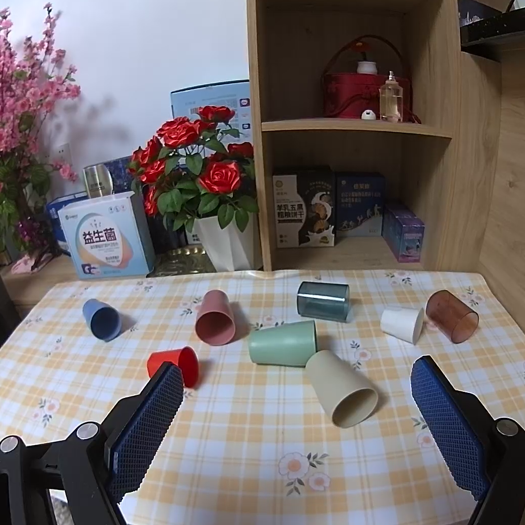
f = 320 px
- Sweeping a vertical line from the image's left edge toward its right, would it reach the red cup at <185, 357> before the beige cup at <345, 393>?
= yes
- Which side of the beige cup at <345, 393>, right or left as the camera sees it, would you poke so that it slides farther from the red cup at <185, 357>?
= left
